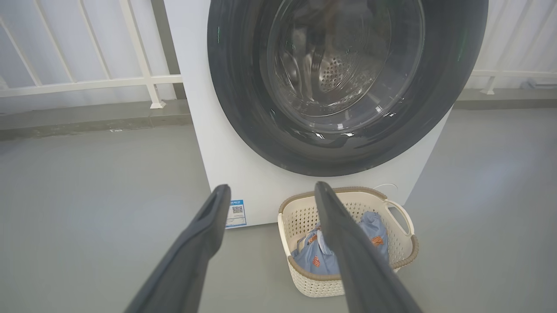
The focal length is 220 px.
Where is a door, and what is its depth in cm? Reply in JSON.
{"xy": [244, 108], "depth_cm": 37.9}
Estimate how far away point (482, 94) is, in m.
1.333
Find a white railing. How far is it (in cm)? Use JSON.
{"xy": [87, 81], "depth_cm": 95.7}
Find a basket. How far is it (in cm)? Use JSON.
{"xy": [405, 248], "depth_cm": 45.2}
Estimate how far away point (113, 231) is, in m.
0.596
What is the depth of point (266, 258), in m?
0.535
